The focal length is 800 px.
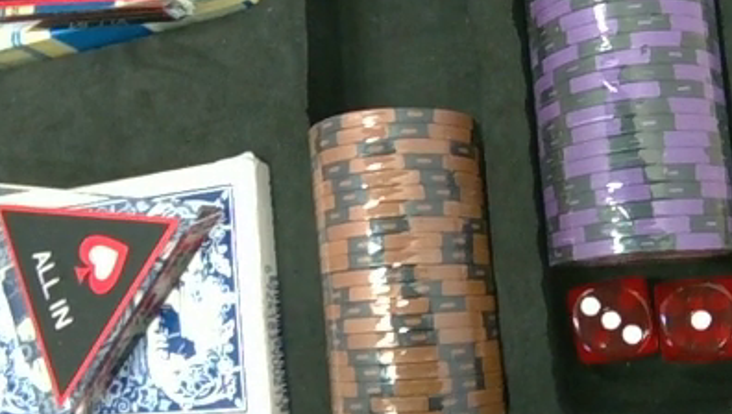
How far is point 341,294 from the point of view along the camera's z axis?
174 millimetres

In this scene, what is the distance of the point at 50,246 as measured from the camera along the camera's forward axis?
0.204 m

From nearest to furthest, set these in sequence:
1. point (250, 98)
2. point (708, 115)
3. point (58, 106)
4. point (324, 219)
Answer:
1. point (708, 115)
2. point (324, 219)
3. point (250, 98)
4. point (58, 106)

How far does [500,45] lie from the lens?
0.181 metres

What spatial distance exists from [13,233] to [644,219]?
0.507 feet

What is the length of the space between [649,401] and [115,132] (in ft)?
0.495

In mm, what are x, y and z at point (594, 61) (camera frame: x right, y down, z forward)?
(46, -29, 159)

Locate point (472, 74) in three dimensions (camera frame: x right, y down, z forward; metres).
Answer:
(0.027, -0.033, 0.206)

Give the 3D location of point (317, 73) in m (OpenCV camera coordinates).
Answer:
(-0.012, -0.033, 0.203)

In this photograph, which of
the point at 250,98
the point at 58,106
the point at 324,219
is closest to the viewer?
the point at 324,219

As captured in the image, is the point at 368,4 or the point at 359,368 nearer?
the point at 359,368

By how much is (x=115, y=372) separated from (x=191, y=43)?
86mm

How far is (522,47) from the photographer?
17.8cm

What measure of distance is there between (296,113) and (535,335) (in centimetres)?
7.8

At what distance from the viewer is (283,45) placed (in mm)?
202

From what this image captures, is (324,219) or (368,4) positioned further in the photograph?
(368,4)

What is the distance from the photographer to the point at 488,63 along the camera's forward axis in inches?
7.15

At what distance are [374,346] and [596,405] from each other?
0.052 meters

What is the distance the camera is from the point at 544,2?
17.0cm

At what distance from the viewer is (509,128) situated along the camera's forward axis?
0.581 feet

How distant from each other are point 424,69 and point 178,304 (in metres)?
0.086

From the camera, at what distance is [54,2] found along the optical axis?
0.211 metres

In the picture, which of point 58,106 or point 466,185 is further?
point 58,106
